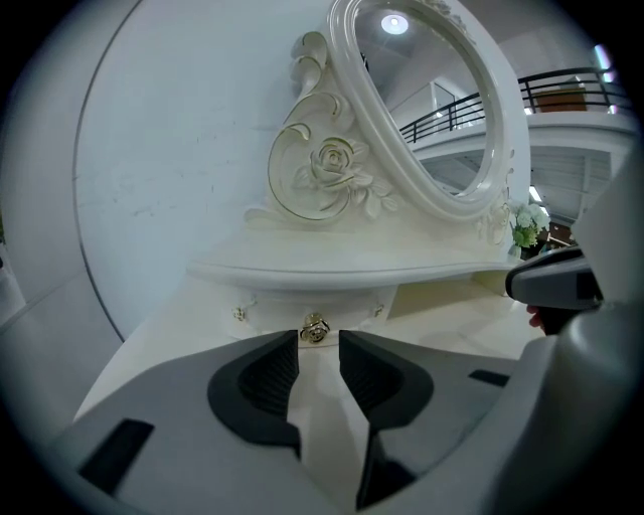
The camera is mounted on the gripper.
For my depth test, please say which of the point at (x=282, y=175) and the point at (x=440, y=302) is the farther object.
The point at (x=440, y=302).
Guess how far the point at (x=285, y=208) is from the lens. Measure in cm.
19.1 centimeters.
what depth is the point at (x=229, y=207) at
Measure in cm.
22.2 centimeters.
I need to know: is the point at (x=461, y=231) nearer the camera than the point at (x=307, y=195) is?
Nope.
